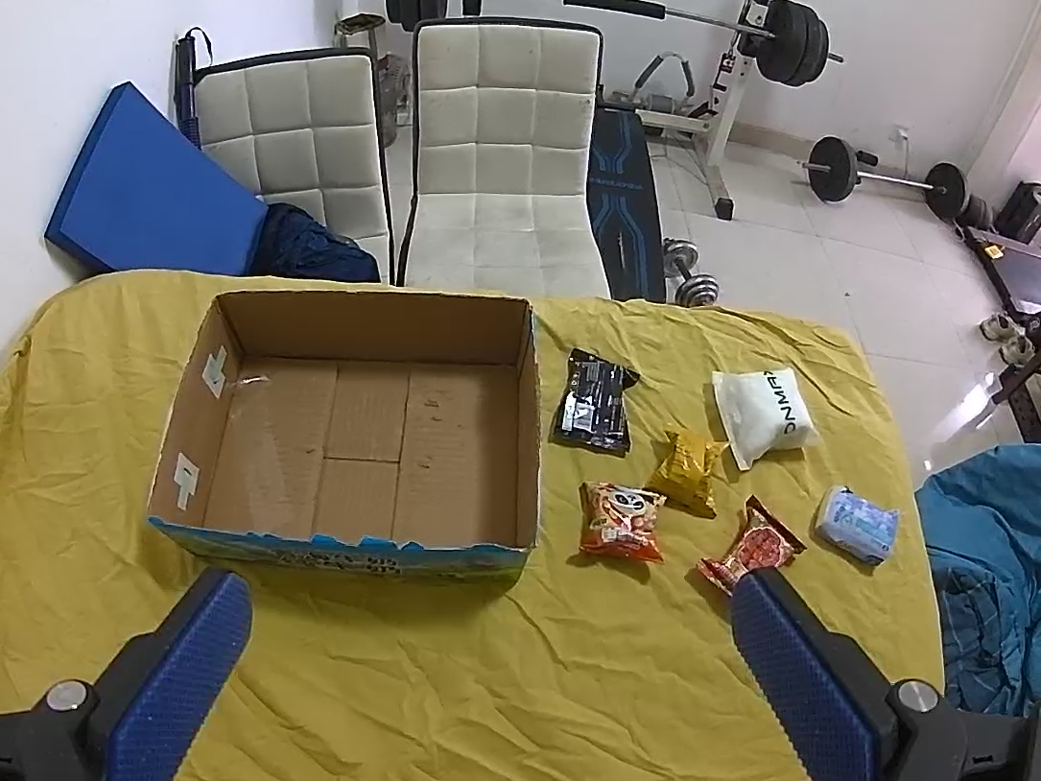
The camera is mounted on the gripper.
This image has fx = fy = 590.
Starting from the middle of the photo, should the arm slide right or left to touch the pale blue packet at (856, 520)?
right
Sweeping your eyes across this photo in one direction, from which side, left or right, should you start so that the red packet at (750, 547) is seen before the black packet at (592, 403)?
right
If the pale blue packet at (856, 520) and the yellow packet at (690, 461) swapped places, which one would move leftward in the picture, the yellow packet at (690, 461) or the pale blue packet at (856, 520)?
the pale blue packet
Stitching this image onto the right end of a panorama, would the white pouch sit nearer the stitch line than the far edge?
no
